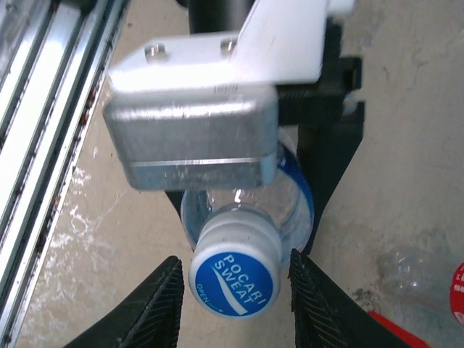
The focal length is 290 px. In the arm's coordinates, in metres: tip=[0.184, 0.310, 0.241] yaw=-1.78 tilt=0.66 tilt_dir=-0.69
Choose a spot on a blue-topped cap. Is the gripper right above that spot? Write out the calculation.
Blue-topped cap: at (235, 274)
Spot straight below the gripper: (236, 269)
Gap right in the picture ≈ -0.003 m
Gap up in the picture ≈ 0.000 m
Picture right, in the arm's axes = (cos(yaw), sin(yaw)) = (cos(-1.78), sin(-1.78)) = (-0.208, -0.978)
Picture up, in the arm's axes = (-sin(yaw), cos(yaw)) = (0.978, -0.208)
Move = gap right × picture right + gap up × picture up = -0.003 × (-0.208, -0.978) + 0.000 × (0.978, -0.208) = (0.001, 0.003) m
Goal = tip + move = (0.184, 0.310) + (0.001, 0.003) = (0.185, 0.313) m
Length of the move = √(0.001² + 0.003²) = 0.003 m
Lined up (within 0.02 m)? 0.003 < 0.02, so yes
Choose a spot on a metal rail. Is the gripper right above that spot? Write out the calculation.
Metal rail: at (43, 109)
Spot straight below the gripper: (236, 269)
Gap right in the picture ≈ -0.128 m
Gap up in the picture ≈ 0.118 m
Picture right, in the arm's axes = (cos(yaw), sin(yaw)) = (cos(-1.78), sin(-1.78)) = (-0.208, -0.978)
Picture up, in the arm's axes = (-sin(yaw), cos(yaw)) = (0.978, -0.208)
Move = gap right × picture right + gap up × picture up = -0.128 × (-0.208, -0.978) + 0.118 × (0.978, -0.208) = (0.142, 0.101) m
Goal = tip + move = (0.184, 0.310) + (0.142, 0.101) = (0.326, 0.411) m
Length of the move = √(0.142² + 0.101²) = 0.174 m
Lined up (within 0.02 m)? 0.174 ≥ 0.02, so no
